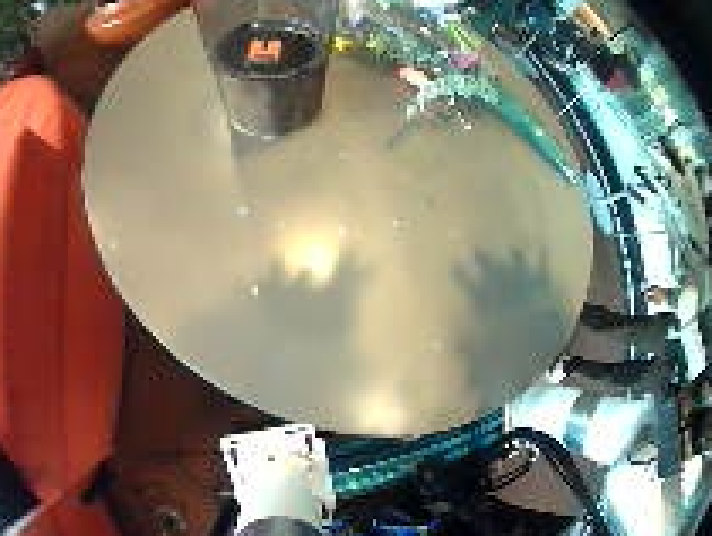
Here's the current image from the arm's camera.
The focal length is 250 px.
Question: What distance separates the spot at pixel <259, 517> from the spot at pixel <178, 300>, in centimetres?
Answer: It comes to 23.6 centimetres.

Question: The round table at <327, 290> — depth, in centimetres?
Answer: Depth: 25.7 centimetres.

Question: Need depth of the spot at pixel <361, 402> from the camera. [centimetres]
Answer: About 24.6 centimetres.

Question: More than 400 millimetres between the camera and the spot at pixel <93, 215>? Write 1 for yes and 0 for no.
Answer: 0

